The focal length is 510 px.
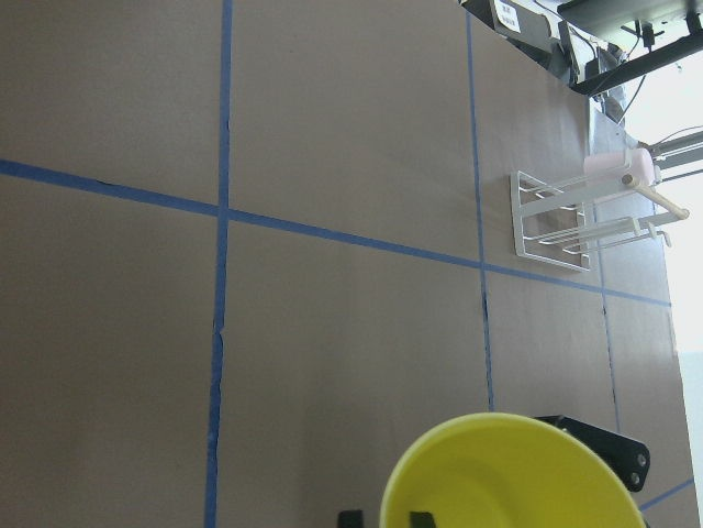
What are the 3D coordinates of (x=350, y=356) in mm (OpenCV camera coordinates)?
(-1, 91, 517)

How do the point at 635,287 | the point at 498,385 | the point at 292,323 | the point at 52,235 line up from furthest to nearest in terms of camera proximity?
1. the point at 635,287
2. the point at 498,385
3. the point at 292,323
4. the point at 52,235

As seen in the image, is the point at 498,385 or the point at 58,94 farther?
the point at 498,385

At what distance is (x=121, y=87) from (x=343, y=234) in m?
0.244

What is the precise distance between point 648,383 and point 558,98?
0.609m

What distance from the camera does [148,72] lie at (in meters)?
0.416

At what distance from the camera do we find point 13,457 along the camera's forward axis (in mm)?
316

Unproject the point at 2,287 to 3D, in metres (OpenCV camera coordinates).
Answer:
(-0.224, 0.013, 0.326)

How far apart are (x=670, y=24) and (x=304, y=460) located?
116.3 cm

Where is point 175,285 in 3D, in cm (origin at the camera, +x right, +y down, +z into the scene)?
(-14.0, 1.4, 40.4)

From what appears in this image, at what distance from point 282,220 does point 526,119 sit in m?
0.561

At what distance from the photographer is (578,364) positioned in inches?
33.63

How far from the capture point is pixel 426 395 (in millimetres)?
586

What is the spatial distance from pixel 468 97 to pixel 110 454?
642 mm

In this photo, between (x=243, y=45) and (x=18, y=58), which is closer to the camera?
(x=18, y=58)

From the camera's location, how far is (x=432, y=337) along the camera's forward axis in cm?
60.8

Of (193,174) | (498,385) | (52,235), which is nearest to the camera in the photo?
(52,235)

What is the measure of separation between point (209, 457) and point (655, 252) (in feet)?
3.861

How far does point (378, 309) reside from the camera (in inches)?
21.78

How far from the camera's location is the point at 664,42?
1.157 meters

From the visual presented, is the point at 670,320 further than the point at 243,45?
Yes

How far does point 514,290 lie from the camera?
0.751 metres

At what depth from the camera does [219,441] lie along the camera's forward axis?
1.339 feet
